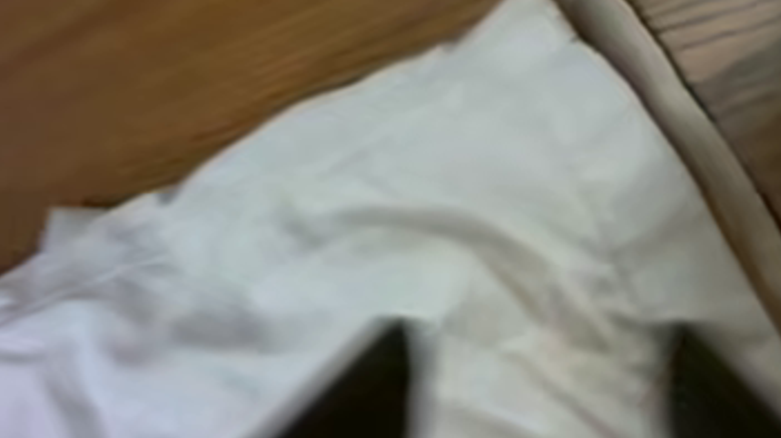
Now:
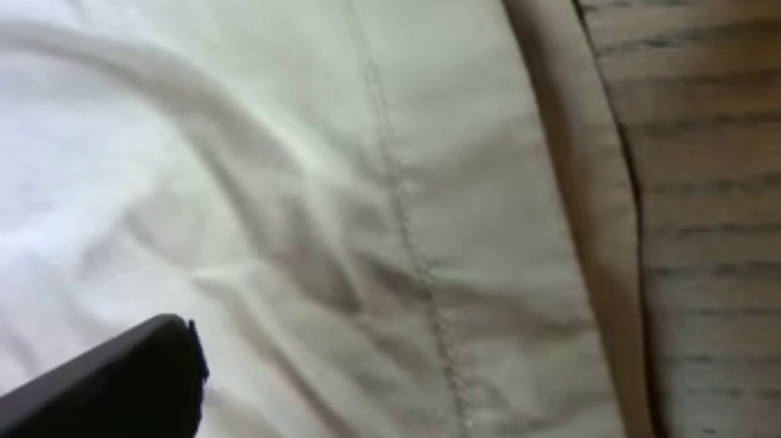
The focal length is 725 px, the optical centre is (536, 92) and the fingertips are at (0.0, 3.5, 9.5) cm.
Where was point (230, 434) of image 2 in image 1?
out of view
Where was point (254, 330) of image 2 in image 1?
[543, 380]
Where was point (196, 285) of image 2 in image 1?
[500, 357]
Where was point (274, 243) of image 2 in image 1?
[547, 317]
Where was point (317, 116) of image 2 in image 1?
[555, 226]
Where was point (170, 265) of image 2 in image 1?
[480, 348]
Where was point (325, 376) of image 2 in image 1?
[597, 402]
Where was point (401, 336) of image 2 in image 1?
[642, 361]
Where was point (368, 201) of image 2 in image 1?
[601, 274]
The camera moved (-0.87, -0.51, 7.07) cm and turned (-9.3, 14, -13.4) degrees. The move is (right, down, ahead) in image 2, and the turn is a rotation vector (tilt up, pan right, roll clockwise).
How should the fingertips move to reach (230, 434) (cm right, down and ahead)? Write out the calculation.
Same point in image 1: out of view, so can't triangulate
Depth by eye: about 14.4 cm
Right of the camera: about -6.2 cm
Down from the camera: about 6.9 cm
From the fingertips = (right, down, depth) - fingertips = (-6.2, 6.9, 14.4) - (0.0, 3.5, 9.5) = (-6.2, 3.4, 4.9) cm
Between the fingers? no
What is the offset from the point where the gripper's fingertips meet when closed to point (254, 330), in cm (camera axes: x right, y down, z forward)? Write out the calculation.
Same point in image 1: (543, 380)
Lens distortion: small
With the camera's turn undone = (543, 380) rotated by (9.3, -14, 13.4) degrees = (314, 233)
Shift in y = 233 - 330 = -97 px
Pixels from centre = 233 - 92 = 141 px
Depth = (focal length * move down - pixels from centre * move ahead) / shift = (725 * (-0.51) - 141 * 7.07) / (-97) = (-369.75 - 996.87) / (-97) = -1366.62 / (-97) = 14.1 cm
Right of the camera = (x - centre x) * depth / focal length = (254 - 536) * 14.1 / 725 = -5.5 cm
Down from the camera = (y - centre y) * depth / focal length = (330 - 92) * 14.1 / 725 = 4.6 cm
From the fingertips = (right, down, depth) - fingertips = (-5.5, 4.6, 14.1) - (0.0, 3.5, 9.5) = (-5.5, 1.1, 4.6) cm
Between the fingers? no
